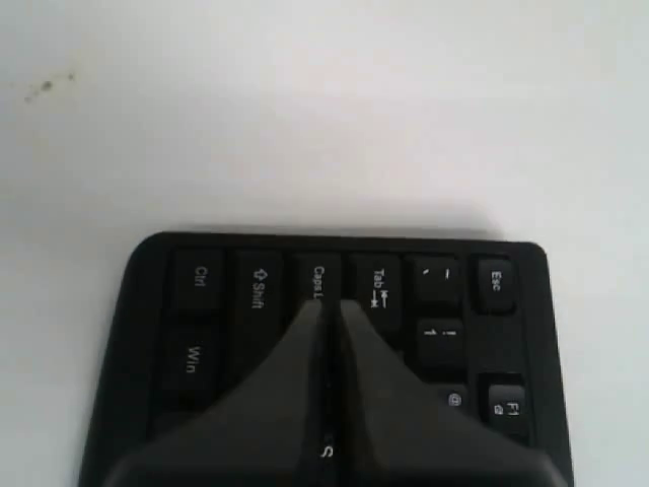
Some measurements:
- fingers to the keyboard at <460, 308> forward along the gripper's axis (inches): 1.6
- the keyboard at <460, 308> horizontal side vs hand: right
